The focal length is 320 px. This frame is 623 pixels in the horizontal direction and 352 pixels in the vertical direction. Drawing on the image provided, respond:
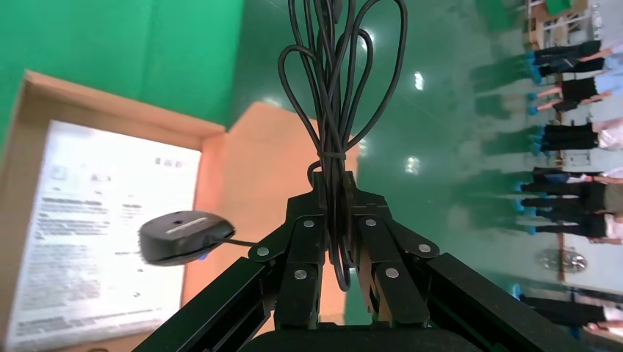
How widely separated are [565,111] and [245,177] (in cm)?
548.9

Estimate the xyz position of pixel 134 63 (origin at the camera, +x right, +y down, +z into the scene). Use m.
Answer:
(-0.202, -0.131, 0.358)

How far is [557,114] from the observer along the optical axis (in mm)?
4490

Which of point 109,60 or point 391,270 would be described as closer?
point 391,270

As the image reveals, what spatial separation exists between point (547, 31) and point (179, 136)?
5621mm

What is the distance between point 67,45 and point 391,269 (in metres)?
0.381

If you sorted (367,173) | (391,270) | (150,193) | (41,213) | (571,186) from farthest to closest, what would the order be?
(571,186)
(367,173)
(150,193)
(41,213)
(391,270)

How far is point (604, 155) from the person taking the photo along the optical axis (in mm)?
4115

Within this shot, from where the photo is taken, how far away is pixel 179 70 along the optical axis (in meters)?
0.397

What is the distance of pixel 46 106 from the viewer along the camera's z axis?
0.978 feet

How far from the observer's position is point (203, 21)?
1.389 feet

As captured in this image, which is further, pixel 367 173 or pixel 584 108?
pixel 584 108

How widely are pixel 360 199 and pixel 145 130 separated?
32.1 centimetres

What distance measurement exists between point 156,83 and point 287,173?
7.62 inches

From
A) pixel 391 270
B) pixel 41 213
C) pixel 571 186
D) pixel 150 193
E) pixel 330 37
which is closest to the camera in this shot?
pixel 391 270

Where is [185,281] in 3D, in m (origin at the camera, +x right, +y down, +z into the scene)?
(-0.157, 0.125, 0.390)

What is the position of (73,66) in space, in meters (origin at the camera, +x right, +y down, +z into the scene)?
(-0.240, -0.113, 0.317)

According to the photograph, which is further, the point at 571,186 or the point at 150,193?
the point at 571,186

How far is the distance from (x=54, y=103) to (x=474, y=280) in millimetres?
376

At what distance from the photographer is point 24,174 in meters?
0.286

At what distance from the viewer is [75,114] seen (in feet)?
1.033

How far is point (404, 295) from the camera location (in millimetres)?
81

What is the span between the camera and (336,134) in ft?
0.461
